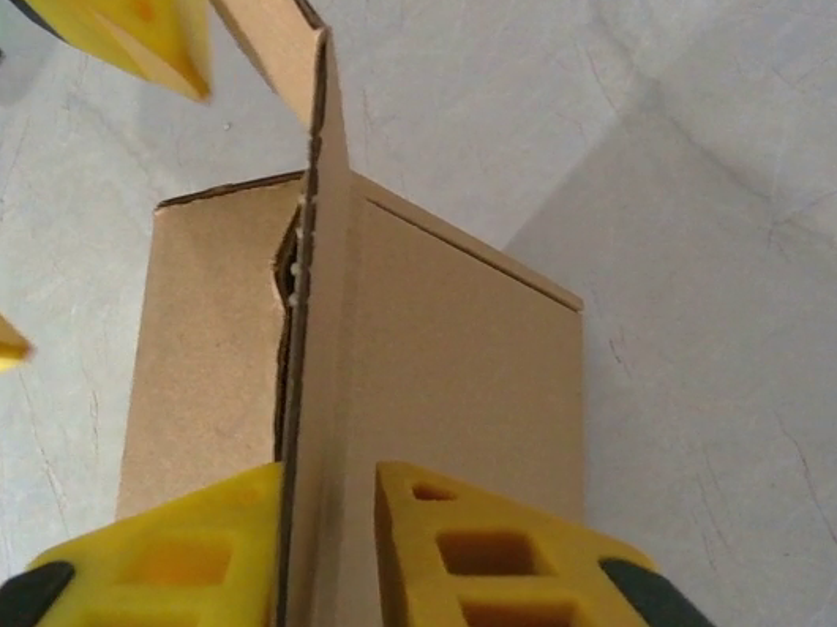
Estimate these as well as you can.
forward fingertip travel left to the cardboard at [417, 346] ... 4.3 centimetres
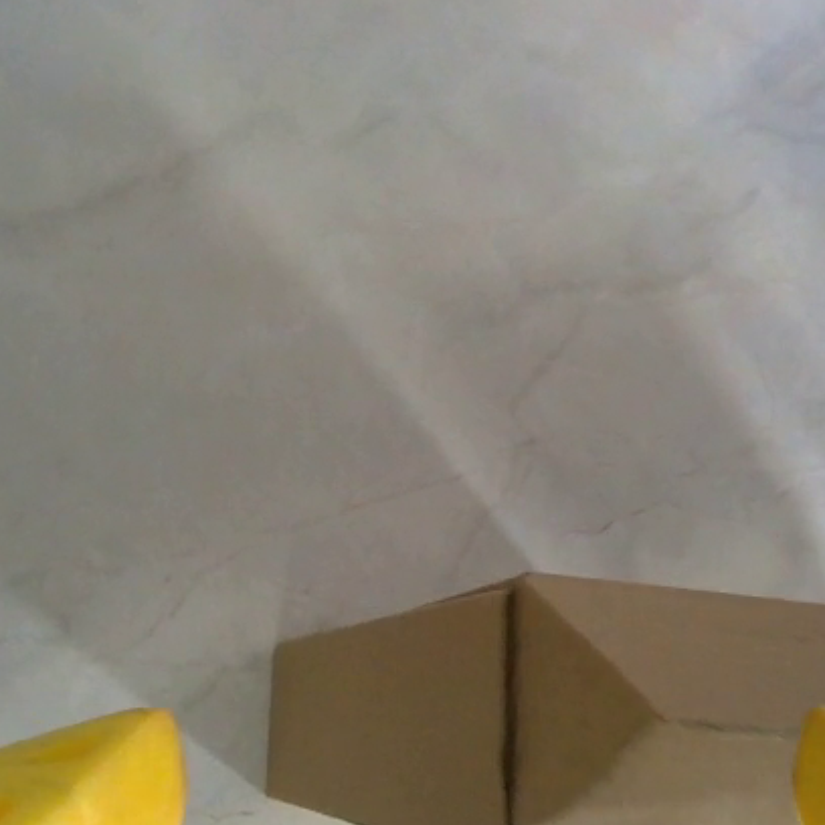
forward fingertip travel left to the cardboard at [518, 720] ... 4.6 centimetres
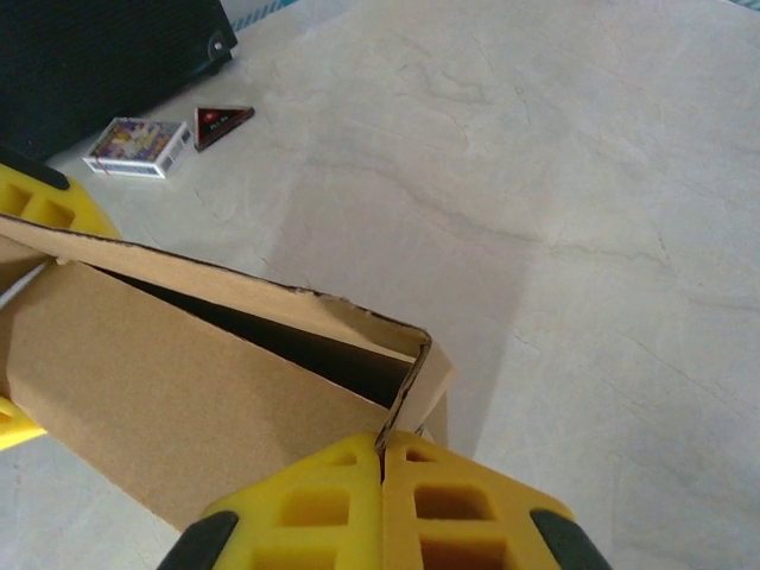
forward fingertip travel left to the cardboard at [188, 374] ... 3.4 centimetres
